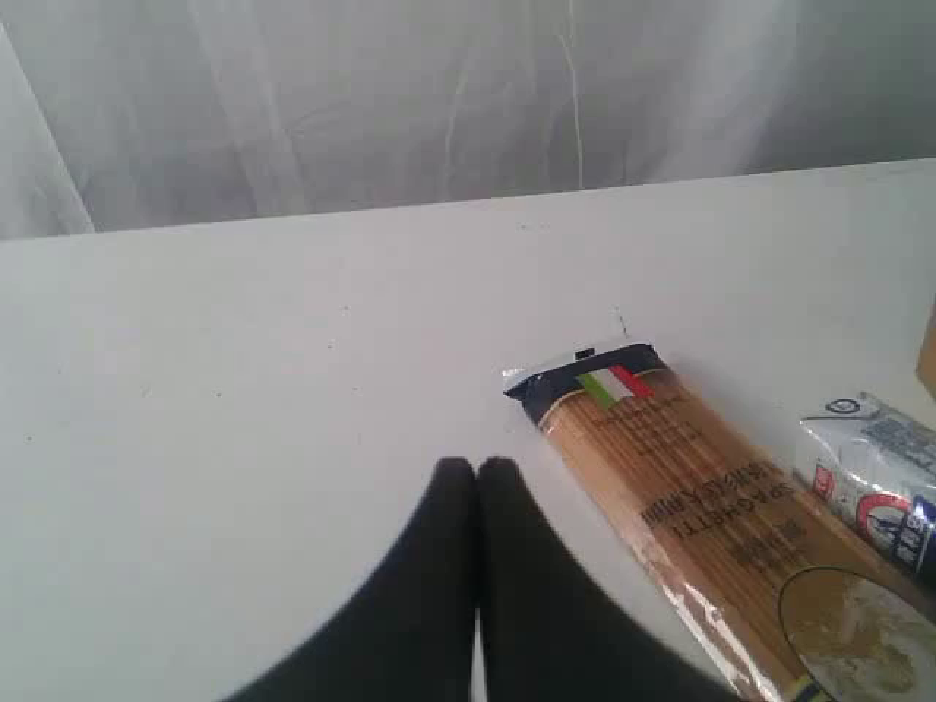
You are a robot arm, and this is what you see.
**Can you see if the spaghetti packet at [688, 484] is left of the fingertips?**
No

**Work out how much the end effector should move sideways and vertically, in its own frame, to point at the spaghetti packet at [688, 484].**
Move the gripper 10.0 cm right and 11.5 cm down.

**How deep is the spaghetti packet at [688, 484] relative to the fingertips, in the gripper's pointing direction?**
18.1 cm from the fingertips.

